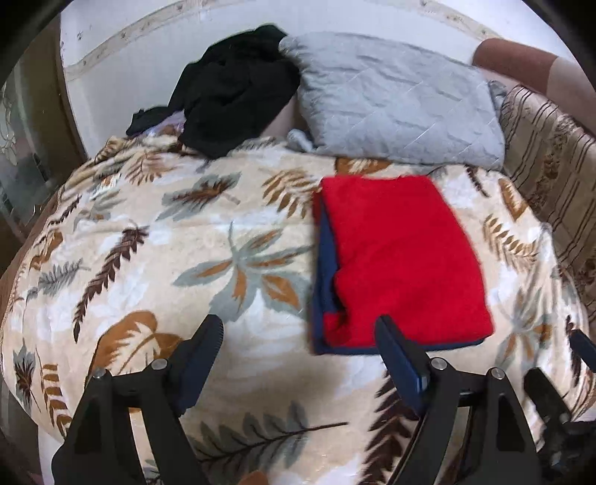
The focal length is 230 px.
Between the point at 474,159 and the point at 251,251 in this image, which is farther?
the point at 474,159

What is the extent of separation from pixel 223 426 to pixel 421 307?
0.199m

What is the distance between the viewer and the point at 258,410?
0.513 feet

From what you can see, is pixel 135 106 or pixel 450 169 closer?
pixel 450 169

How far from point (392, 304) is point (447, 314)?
6.0 centimetres

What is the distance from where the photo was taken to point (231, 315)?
221mm

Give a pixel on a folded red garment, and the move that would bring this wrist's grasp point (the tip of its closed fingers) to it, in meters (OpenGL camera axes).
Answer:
(399, 257), offset (0.100, 0.033, -0.076)

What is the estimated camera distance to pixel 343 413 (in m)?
0.154

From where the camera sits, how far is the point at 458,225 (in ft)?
0.769

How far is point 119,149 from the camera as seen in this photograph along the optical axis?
0.498 meters

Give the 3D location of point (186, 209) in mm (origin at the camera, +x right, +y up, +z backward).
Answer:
(-178, 75, -332)

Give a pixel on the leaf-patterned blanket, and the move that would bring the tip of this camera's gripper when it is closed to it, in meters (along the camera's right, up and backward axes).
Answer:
(149, 239), offset (-0.218, 0.059, -0.157)

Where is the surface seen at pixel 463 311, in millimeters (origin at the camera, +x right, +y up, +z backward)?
(162, -54, -174)

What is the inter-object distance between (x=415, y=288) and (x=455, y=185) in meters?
0.339

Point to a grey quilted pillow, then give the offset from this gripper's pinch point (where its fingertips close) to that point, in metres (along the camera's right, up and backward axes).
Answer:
(399,97), offset (0.215, 0.367, -0.229)

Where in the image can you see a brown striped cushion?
(559, 179)

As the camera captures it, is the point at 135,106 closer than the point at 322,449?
No

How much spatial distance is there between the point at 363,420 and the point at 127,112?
127.0 cm

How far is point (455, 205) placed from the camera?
1.114 ft

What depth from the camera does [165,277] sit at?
0.799ft

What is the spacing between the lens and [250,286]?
9.71 inches
